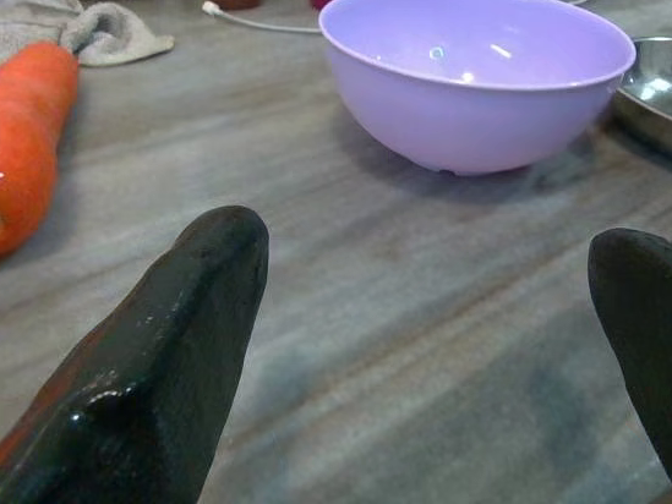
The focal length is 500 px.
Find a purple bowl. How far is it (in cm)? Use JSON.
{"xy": [477, 71], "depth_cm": 27.9}
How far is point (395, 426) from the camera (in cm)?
13.5
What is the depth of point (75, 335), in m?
0.153
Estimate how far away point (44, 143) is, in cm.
18.8
